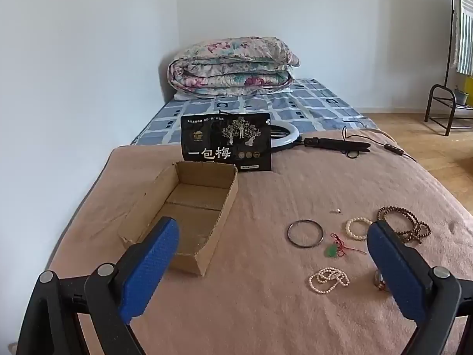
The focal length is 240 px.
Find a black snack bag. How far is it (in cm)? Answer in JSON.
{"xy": [234, 139], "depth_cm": 61.0}
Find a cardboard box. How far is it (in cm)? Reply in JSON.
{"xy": [195, 193], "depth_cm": 53.9}
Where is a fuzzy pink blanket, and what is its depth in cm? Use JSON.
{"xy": [253, 310], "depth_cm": 29.8}
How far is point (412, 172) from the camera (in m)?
0.615
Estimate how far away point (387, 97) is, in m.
2.014
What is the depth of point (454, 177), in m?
1.119
